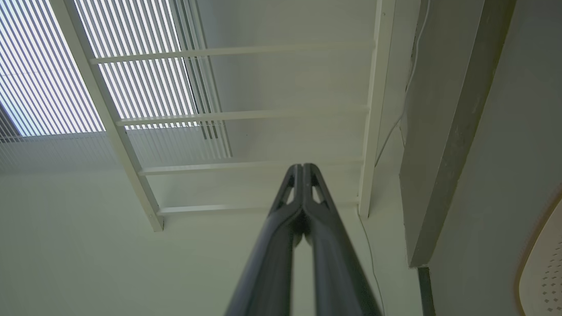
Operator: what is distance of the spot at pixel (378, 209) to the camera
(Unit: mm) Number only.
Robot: 1017
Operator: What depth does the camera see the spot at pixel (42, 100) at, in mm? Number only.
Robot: 1068
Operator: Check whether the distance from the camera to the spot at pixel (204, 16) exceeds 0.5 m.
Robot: Yes.
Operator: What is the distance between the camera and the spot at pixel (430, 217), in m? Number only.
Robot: 0.823
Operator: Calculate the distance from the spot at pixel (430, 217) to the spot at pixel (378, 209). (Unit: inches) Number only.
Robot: 8.7
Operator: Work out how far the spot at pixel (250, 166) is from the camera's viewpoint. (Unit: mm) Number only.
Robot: 901
